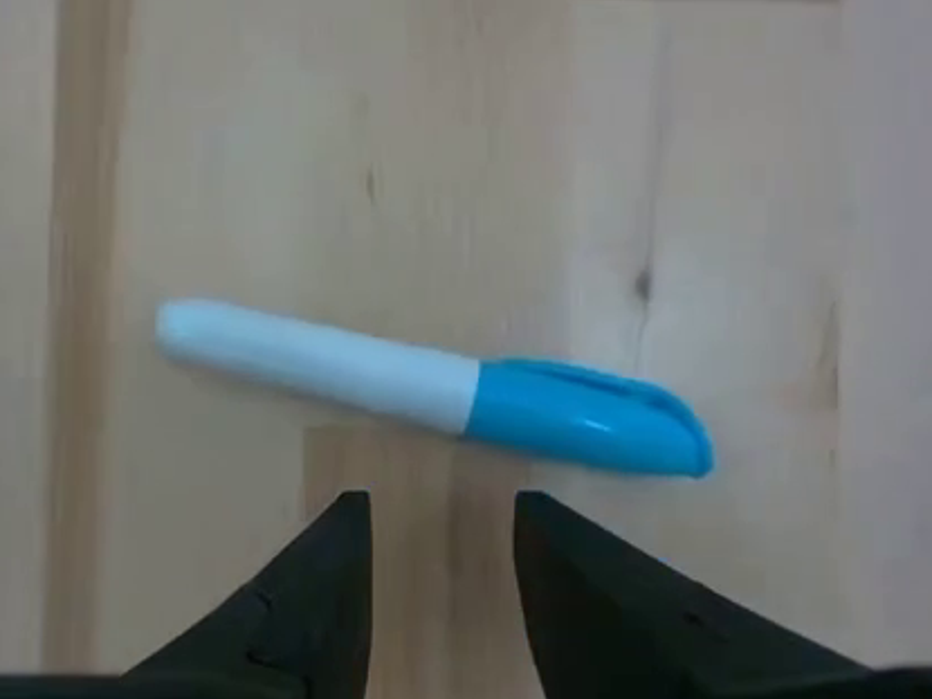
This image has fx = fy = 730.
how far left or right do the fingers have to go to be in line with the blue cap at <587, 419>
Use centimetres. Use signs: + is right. +2.2
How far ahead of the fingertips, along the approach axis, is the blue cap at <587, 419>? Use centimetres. 0.7
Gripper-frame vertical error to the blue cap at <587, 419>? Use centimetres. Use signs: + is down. -1.3
